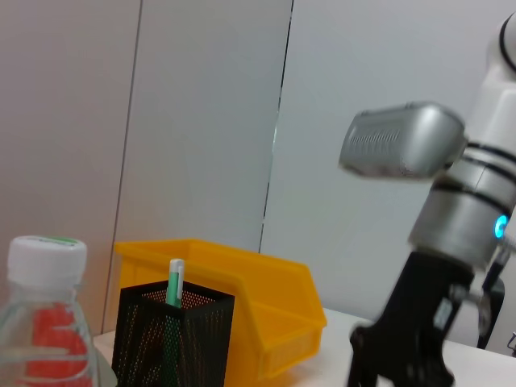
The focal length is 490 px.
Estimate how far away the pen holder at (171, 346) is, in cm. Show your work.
Physical span ≈ 9.6 cm
Edges: (116, 330), (228, 343)
Apparent span = √((228 − 116)² + (343 − 330)²) = 113 px
Distance from the camera = focal length × physical span / apparent span = 490 × 9.6 / 113 = 41.6 cm
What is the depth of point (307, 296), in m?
0.574
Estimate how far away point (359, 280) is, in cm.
87.6
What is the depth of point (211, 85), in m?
0.733
